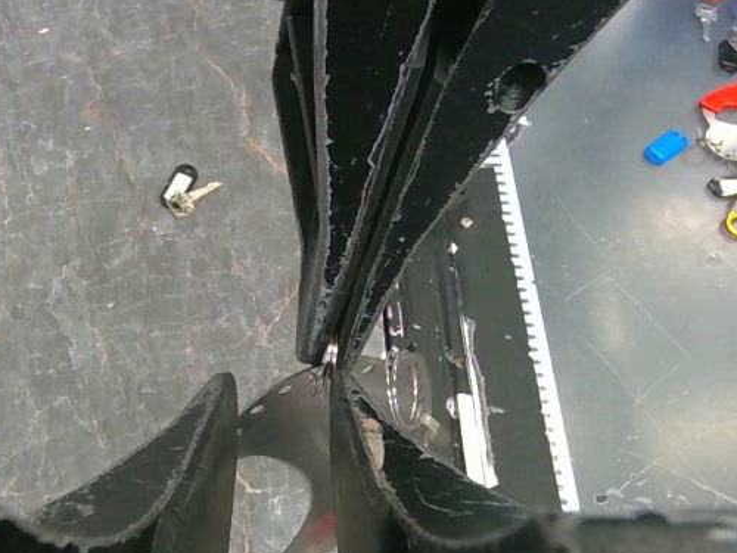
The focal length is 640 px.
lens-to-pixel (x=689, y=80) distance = 27.6 inches.
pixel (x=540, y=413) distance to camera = 19.9 inches.
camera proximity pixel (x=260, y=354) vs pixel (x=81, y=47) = Pixel (x=260, y=354).
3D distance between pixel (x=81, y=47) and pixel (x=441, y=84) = 25.0 inches.
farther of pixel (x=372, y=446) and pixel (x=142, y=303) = Pixel (x=142, y=303).
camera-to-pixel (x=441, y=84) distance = 4.3 inches.
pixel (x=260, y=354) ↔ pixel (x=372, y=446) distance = 16.2 inches.
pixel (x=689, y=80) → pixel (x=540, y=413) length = 16.1 inches.
